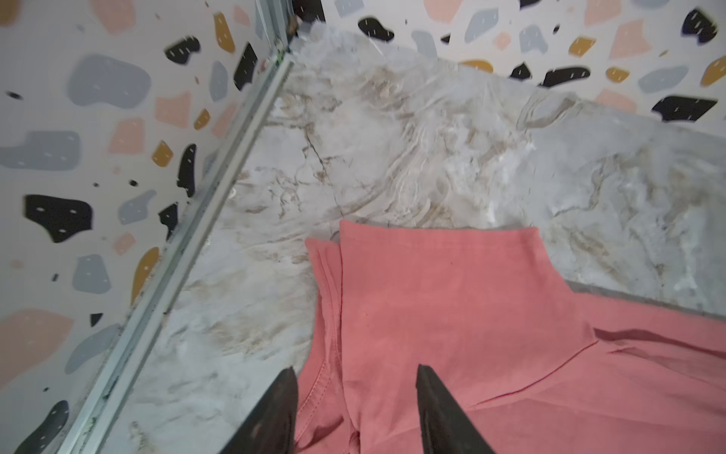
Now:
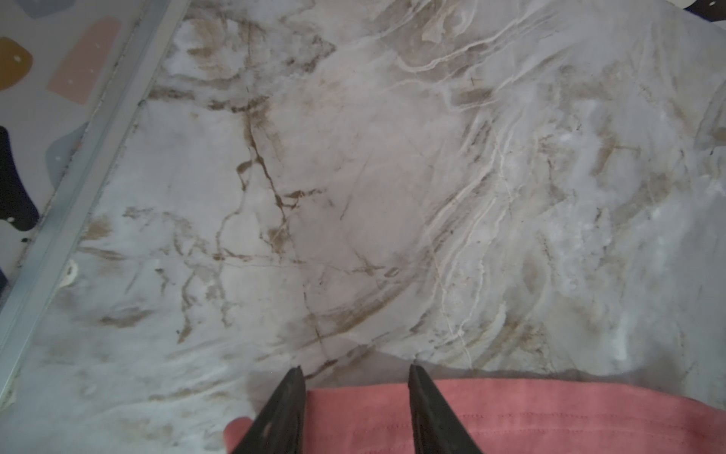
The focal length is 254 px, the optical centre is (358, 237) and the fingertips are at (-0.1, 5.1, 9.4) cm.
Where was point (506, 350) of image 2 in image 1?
[432, 218]
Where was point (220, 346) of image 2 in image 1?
[297, 219]
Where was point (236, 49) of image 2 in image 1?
[300, 106]
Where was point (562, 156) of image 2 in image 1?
[450, 137]
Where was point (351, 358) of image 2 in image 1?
[357, 223]
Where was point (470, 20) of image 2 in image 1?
[401, 87]
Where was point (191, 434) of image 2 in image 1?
[286, 256]
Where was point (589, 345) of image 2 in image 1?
[474, 215]
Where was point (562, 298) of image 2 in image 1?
[458, 195]
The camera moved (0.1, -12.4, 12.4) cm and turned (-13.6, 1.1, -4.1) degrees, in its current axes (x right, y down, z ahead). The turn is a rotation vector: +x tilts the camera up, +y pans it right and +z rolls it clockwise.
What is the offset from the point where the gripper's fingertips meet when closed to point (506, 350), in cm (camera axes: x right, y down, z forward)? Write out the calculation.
Same point in image 1: (432, 218)
Lens distortion: small
With the camera's turn undone = (432, 218) rotated by (13.6, -1.1, 4.1) degrees = (433, 161)
Shift in y = 161 − 350 = -189 px
Pixels from centre = 161 − 237 = -76 px
Depth = (focal length × move down − pixels from centre × move ahead) / shift = (254 × (-12.4) − (-76) × 12.4) / (-189) = (-3149.6 − (-942.4)) / (-189) = -2207.2 / (-189) = 11.7 cm
Right of the camera ≈ 6.9 cm
Down from the camera ≈ 4.9 cm
From the fingertips = (right, down, depth) − fingertips = (6.9, 4.9, 11.7) − (-0.1, 5.1, 9.4) = (7.0, -0.2, 2.3) cm
If I closed now, would that point be between the fingertips? no
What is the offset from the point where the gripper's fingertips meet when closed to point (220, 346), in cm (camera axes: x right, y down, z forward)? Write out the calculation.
Same point in image 1: (297, 219)
Lens distortion: small
With the camera's turn undone = (297, 219) rotated by (13.6, -1.1, 4.1) degrees = (292, 151)
Shift in y = 151 − 346 = -195 px
Pixels from centre = 151 − 237 = -86 px
Depth = (focal length × move down − pixels from centre × move ahead) / shift = (254 × (-12.4) − (-86) × 12.4) / (-195) = (-3149.6 − (-1066.4)) / (-195) = -2083.2 / (-195) = 10.7 cm
Right of the camera ≈ -5.8 cm
Down from the camera ≈ 4.3 cm
From the fingertips = (right, down, depth) − fingertips = (-5.8, 4.3, 10.7) − (-0.1, 5.1, 9.4) = (-5.7, -0.8, 1.3) cm
If I closed now, would that point be between the fingertips? no
